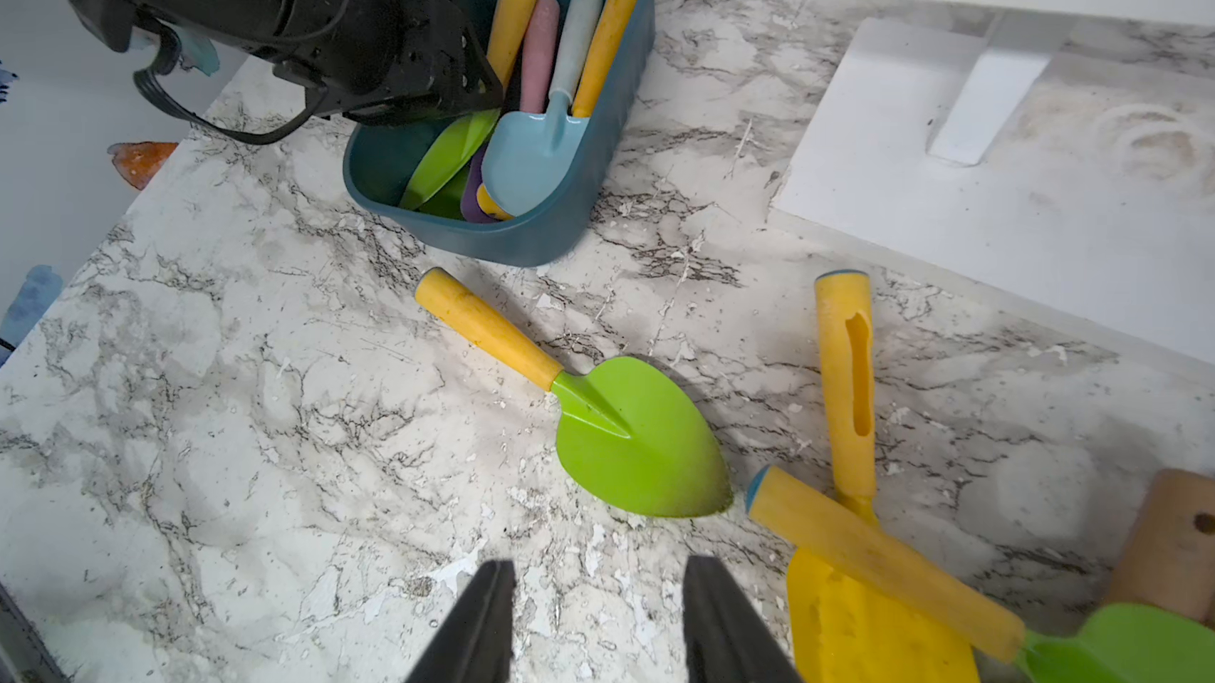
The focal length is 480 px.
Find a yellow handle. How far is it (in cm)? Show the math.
Position in the image: (442, 293)
Edge pixels: (421, 279), (555, 377)
Apparent size = √((555 − 421)² + (377 − 279)²) = 166 px
Actual size ≈ 9.8 cm
Depth = focal length × actual size ÷ apparent size = 480 × 9.8 ÷ 166 = 28.3 cm
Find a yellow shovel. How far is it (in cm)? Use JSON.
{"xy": [889, 669], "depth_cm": 19.9}
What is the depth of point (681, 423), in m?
0.253
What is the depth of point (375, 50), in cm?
24.3
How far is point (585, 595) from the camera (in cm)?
24.3
